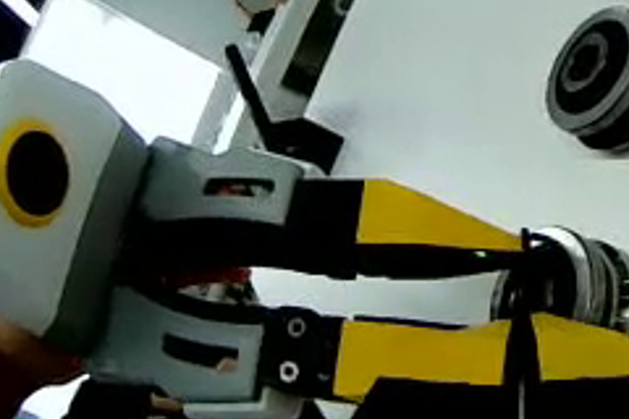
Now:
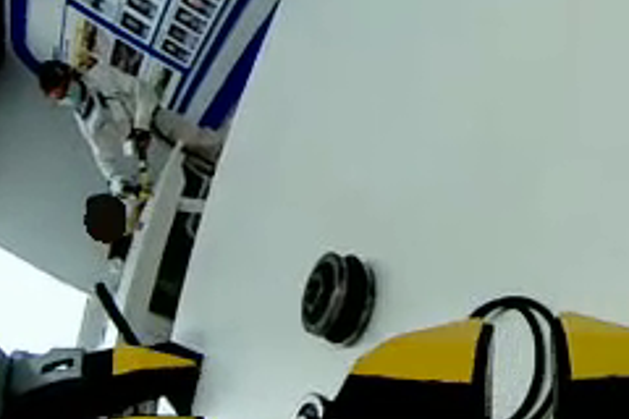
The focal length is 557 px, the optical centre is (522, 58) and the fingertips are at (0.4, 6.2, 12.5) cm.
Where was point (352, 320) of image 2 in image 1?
out of view
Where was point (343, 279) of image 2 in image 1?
out of view
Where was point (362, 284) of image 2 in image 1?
out of view
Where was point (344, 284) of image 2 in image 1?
out of view
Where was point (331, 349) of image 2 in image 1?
[592, 157]
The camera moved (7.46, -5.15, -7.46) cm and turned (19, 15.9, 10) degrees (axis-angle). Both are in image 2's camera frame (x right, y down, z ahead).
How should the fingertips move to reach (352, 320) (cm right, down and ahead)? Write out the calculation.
In image 1: out of view, so can't triangulate
Depth by eye ≈ 21.7 cm
Right of the camera ≈ -7.4 cm
Down from the camera ≈ 11.5 cm
Offset = (right, down, depth) − fingertips = (-7.4, 11.5, 21.7) − (0.4, 6.2, 12.5) = (-7.8, 5.3, 9.2) cm
Would the fingertips close on that exact spot? no
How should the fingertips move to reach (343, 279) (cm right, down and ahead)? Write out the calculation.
In image 1: out of view, so can't triangulate
Depth by eye ≈ 22.2 cm
Right of the camera ≈ -7.8 cm
Down from the camera ≈ 9.7 cm
Offset = (right, down, depth) − fingertips = (-7.8, 9.7, 22.2) − (0.4, 6.2, 12.5) = (-8.2, 3.5, 9.7) cm
Would the fingertips close on that exact spot? no
